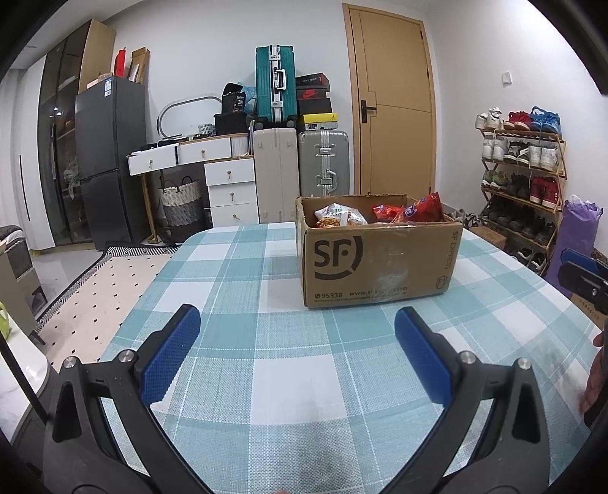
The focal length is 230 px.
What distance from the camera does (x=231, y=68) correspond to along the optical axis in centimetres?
163.3

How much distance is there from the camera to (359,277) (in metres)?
0.255

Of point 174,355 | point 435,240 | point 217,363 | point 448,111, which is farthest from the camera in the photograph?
point 448,111

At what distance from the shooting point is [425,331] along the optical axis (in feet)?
0.261

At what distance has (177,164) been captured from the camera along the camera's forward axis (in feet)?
4.736

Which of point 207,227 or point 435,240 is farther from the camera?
point 207,227

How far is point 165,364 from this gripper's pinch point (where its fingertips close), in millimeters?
80

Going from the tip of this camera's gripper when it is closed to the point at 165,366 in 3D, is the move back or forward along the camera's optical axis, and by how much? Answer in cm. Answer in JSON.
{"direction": "back", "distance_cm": 6.1}

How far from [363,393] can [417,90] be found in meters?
2.753

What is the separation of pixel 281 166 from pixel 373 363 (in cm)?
151.0

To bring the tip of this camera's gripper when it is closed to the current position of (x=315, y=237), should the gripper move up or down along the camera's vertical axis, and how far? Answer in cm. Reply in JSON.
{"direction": "up", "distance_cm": 3.7}

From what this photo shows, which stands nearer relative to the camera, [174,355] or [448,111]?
[174,355]

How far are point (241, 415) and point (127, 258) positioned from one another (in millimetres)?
1799

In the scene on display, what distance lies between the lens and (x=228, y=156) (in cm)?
149.6

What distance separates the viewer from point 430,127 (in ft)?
6.770

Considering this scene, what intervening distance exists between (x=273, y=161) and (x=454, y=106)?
2028 mm

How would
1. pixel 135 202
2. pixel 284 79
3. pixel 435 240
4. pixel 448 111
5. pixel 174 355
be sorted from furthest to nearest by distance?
1. pixel 448 111
2. pixel 135 202
3. pixel 284 79
4. pixel 435 240
5. pixel 174 355

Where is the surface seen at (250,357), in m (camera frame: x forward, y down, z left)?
(0.208, 0.116, 0.045)

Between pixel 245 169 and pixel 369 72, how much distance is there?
160.5 centimetres

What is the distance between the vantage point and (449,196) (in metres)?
2.171

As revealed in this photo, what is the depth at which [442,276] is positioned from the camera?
0.850 feet

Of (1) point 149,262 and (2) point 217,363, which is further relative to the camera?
(1) point 149,262

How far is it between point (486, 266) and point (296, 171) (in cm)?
141.0

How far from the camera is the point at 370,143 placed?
2.076 meters

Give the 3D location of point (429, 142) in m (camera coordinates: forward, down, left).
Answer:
(2.127, -1.080, -1.475)

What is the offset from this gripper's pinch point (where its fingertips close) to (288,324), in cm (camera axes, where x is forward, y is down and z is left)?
(12.4, 6.1, 0.8)

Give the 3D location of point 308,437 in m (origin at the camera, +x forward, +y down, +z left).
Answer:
(0.127, 0.147, -0.009)
